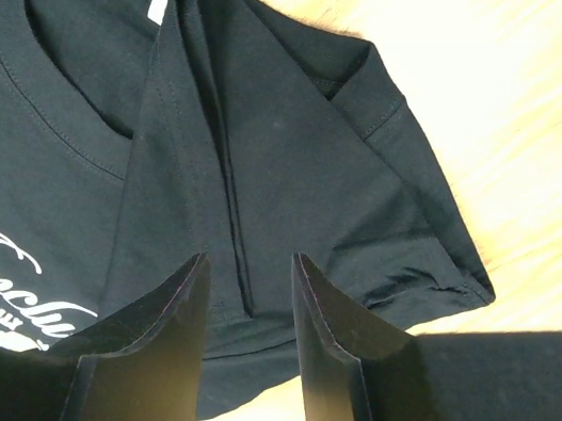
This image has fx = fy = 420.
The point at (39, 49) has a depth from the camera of eighteen centimetres.
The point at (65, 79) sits nineteen centimetres from the camera.
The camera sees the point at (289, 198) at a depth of twenty-one centimetres.
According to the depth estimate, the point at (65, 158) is twenty-one centimetres from the camera.
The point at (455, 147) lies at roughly twenty centimetres from the camera.
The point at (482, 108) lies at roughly nineteen centimetres from the camera.
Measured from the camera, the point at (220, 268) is twenty-three centimetres away.
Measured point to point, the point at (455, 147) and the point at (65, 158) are nineteen centimetres apart.
